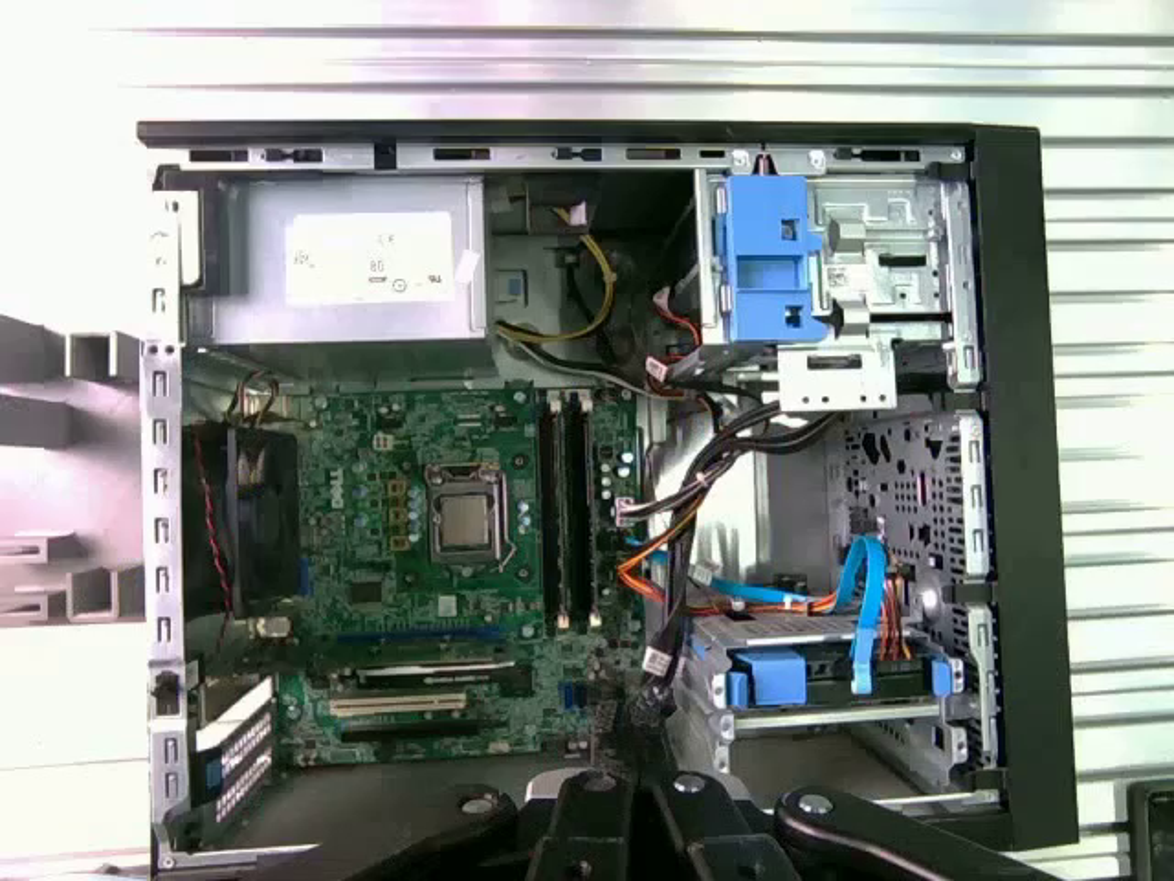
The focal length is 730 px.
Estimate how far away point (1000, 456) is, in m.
0.351
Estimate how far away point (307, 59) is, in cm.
35.6
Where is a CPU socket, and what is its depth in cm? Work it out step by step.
Position in the image: (466, 494)
Opposite edges: (464, 464), (471, 561)
Span in the image = √((471 - 464)² + (561 - 464)²) = 97 px
Physical span ≈ 6.4 cm
Distance from the camera = focal length × physical span / span in the image = 730 × 6.4 / 97 = 48.2 cm
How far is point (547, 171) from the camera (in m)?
0.349
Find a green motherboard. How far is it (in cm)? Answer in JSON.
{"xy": [470, 628], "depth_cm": 48.4}
